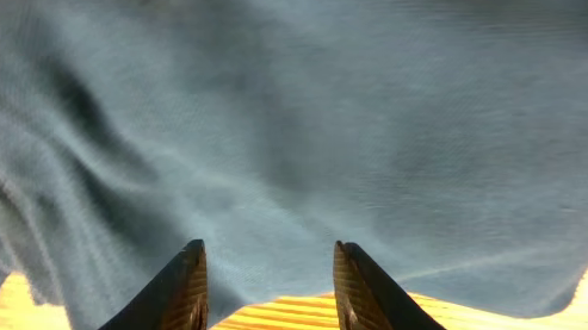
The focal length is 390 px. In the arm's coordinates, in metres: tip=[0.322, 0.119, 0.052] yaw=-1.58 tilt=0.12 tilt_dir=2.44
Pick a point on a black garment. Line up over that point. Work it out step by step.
Black garment: pixel (271, 80)
Where the gripper would land: (291, 134)
Error right in the image ≈ -0.008 m
Error up in the image ≈ 0.019 m
Image right, in the arm's axes = (cos(yaw), sin(yaw)) = (cos(-1.58), sin(-1.58)) = (-0.009, -1.000)
Image up, in the arm's axes = (-sin(yaw), cos(yaw)) = (1.000, -0.009)
Move = error right * image right + error up * image up = -0.008 * (-0.009, -1.000) + 0.019 * (1.000, -0.009) = (0.019, 0.008) m
New position = tip + move = (0.322, 0.119) + (0.019, 0.008) = (0.341, 0.127) m
Length of the move = sqrt(0.019^2 + 0.008^2) = 0.021 m
Lined up to begin with (within 0.02 m)? 0.021 >= 0.02, so no
